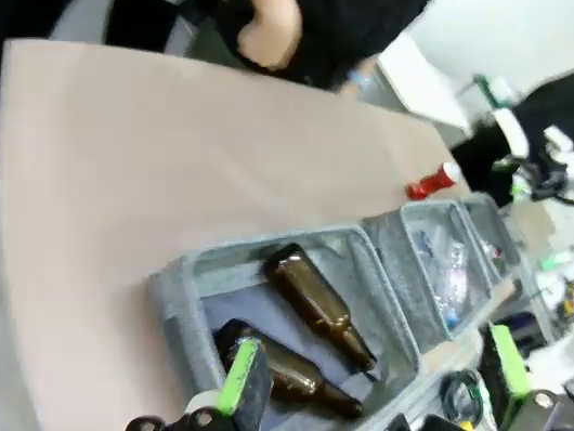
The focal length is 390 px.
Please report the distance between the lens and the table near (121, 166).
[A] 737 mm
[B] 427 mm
B
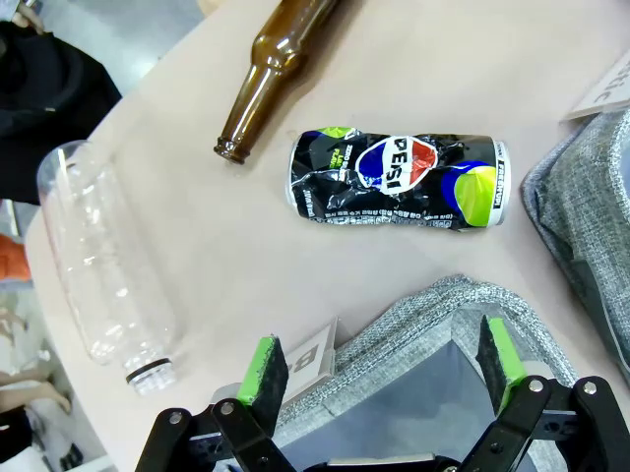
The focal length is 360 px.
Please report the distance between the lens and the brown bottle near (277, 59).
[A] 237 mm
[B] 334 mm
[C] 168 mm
A
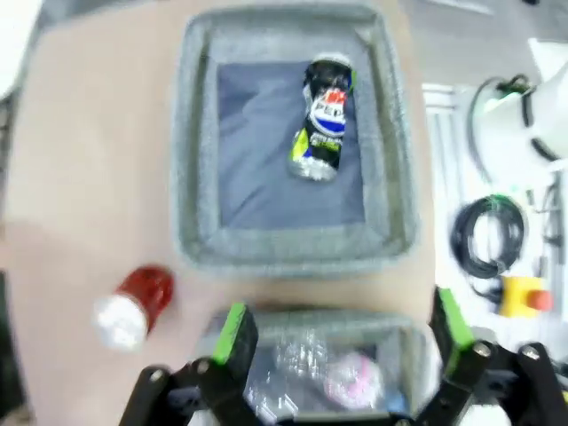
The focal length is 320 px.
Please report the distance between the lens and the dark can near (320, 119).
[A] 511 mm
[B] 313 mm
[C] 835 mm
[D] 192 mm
B
